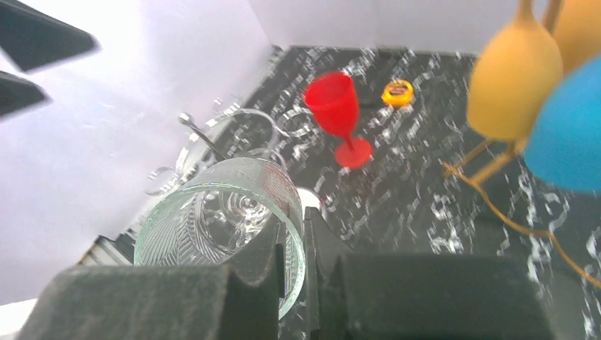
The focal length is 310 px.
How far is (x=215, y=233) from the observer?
0.551 feet

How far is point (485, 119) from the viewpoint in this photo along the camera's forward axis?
322mm

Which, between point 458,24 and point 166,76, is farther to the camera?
point 166,76

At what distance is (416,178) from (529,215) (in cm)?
16.9

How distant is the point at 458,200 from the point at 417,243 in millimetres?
98

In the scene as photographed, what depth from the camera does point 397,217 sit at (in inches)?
20.02

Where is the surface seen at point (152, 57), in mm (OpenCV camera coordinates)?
(-353, -274, 722)

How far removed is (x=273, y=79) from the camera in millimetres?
868

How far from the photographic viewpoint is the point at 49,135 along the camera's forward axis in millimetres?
609

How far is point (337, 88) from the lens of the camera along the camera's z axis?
1.719 ft

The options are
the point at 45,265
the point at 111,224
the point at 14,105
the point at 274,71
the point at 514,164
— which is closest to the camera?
the point at 14,105

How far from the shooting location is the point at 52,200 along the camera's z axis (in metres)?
0.644

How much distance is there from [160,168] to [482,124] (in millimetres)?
757

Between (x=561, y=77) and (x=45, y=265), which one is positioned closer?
(x=561, y=77)

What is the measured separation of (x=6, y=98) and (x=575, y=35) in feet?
1.591

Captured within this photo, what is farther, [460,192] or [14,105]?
[460,192]

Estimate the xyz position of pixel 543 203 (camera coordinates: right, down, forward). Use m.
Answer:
(0.352, 0.044, 0.440)

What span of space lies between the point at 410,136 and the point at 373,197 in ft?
0.481

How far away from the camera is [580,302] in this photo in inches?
14.39

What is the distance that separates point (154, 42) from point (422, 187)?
67.4 centimetres

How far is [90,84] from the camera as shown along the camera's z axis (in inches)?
25.16

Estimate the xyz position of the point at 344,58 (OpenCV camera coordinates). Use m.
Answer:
(0.113, -0.302, 0.807)

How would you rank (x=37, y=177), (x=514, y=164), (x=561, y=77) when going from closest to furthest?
(x=561, y=77) < (x=514, y=164) < (x=37, y=177)
